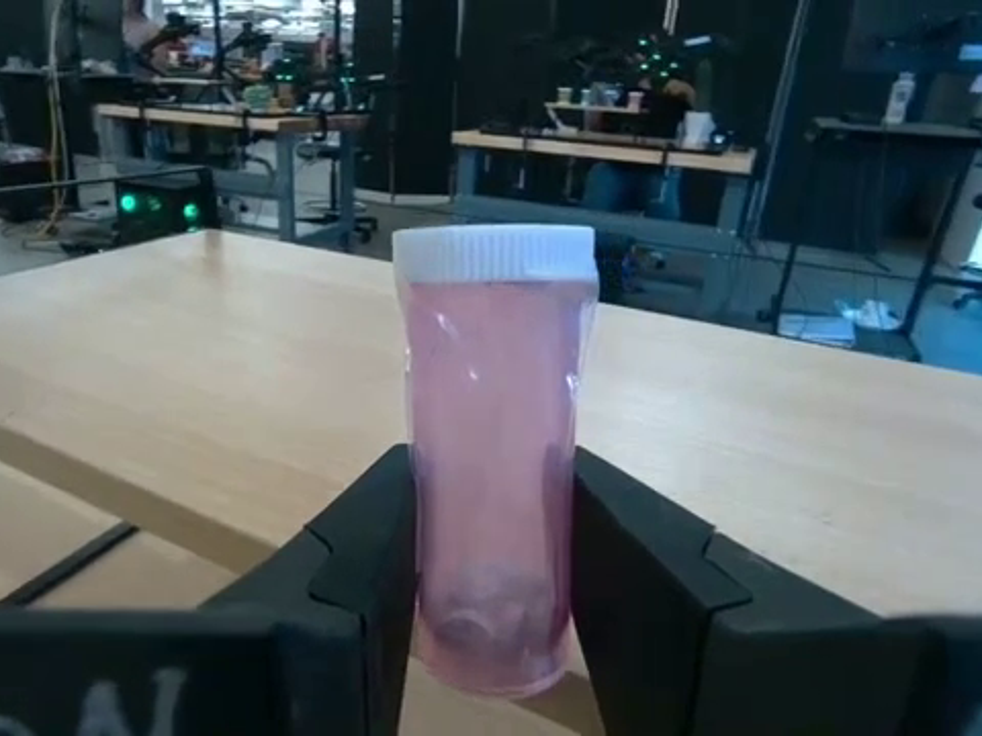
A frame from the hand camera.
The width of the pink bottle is 2.2 centimetres.
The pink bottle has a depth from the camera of 8.4 centimetres.
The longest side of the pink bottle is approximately 6.1 centimetres.
